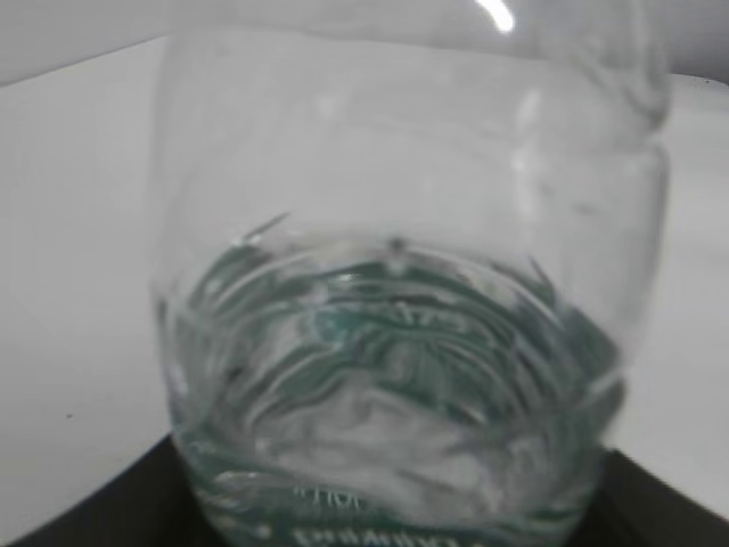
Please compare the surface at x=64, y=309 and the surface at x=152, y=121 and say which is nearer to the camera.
the surface at x=64, y=309
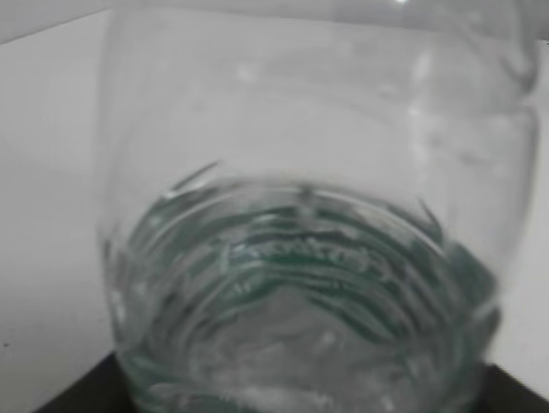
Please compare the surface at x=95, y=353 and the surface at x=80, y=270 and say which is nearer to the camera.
the surface at x=95, y=353
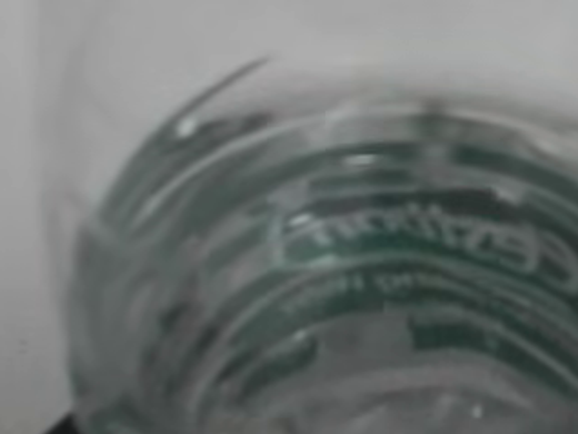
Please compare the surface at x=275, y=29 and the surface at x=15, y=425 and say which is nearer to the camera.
the surface at x=15, y=425
